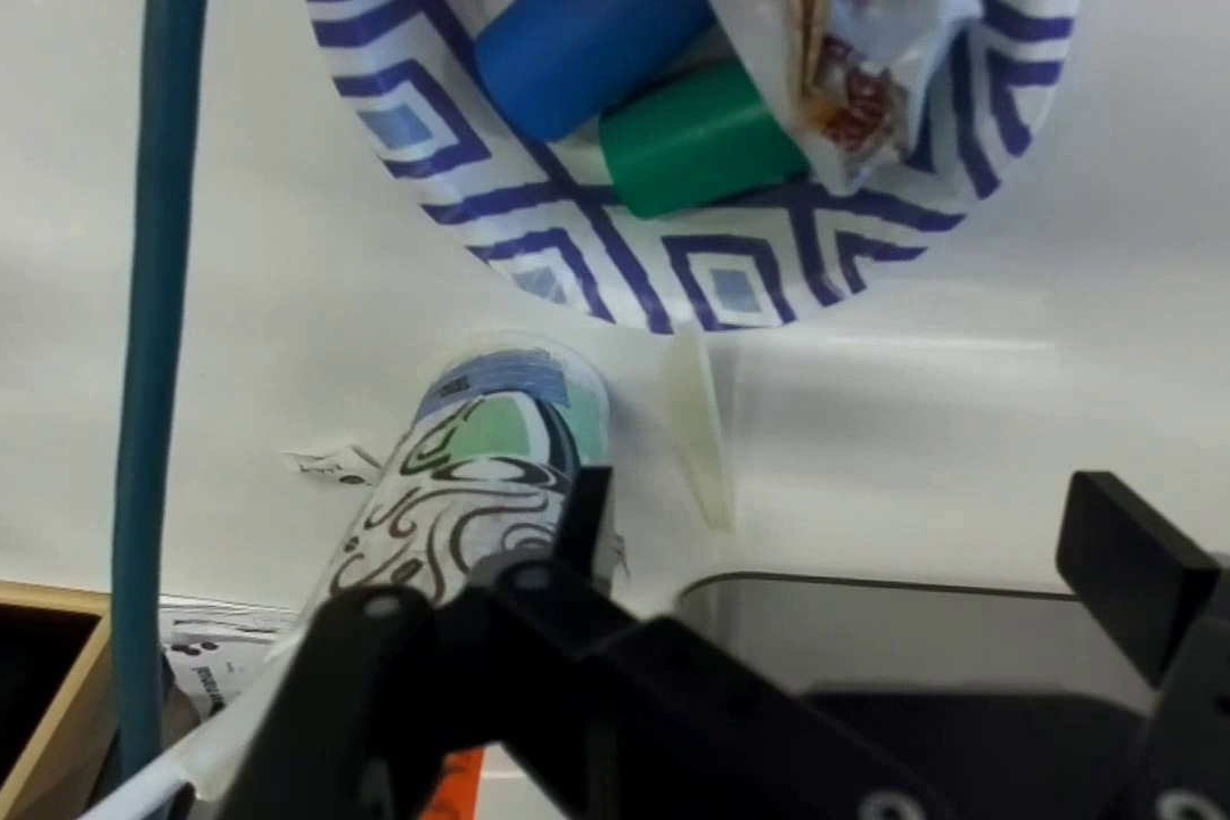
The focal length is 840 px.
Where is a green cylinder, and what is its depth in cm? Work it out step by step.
Pixel: (700, 141)
Edge pixels: (667, 86), (721, 200)
Size in pixels = sqrt((721 - 667)**2 + (200 - 86)**2) = 126 px
True size ~ 2.9 cm
Depth = focal length * true size / size in pixels = 840 * 2.9 / 126 = 19.3 cm
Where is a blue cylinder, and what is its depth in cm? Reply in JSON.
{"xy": [581, 57], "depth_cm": 17.7}
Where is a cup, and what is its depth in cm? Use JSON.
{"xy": [478, 456], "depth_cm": 22.6}
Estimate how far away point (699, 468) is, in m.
0.31
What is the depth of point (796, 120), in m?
0.15
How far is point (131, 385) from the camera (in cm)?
15.2
